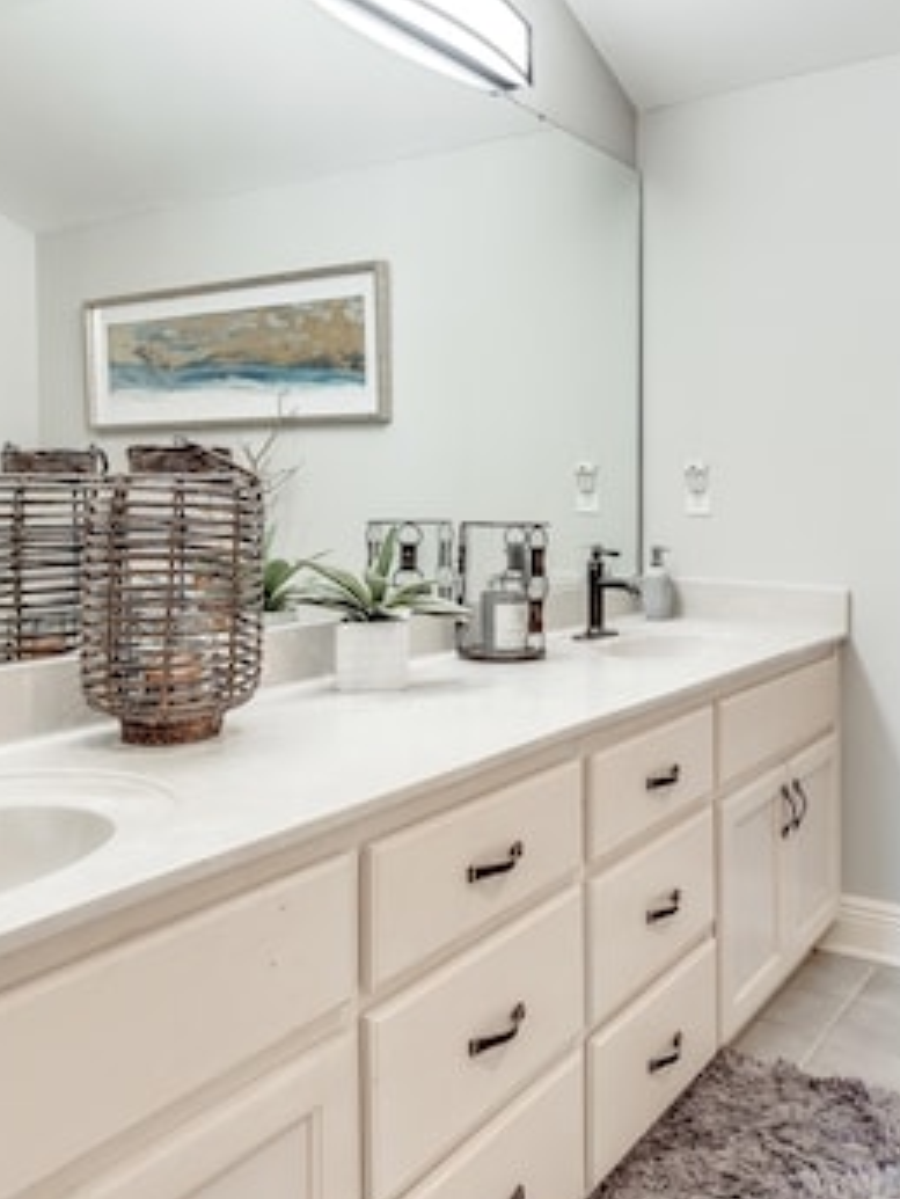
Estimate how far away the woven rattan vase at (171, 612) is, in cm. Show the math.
Edge pixels: (176, 444), (167, 745)
Real size: about 37.1 cm
Apparent size = sqrt((176 - 167)^2 + (745 - 444)^2) = 301 px
Focal length: about 1050 px
Depth = focal length * real size / apparent size = 1050 * 37.1 / 301 = 129.4 cm
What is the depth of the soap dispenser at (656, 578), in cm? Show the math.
Edge pixels: (654, 544), (661, 621)
Real size: about 19.3 cm
Apparent size = sqrt((661 - 654)^2 + (621 - 544)^2) = 77 px
Depth = focal length * real size / apparent size = 1050 * 19.3 / 77 = 263.2 cm
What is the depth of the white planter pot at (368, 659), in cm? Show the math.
Edge pixels: (333, 655), (411, 655)
Real size: about 12.4 cm
Apparent size = 411 - 333 = 78 px
Depth = focal length * real size / apparent size = 1050 * 12.4 / 78 = 166.9 cm
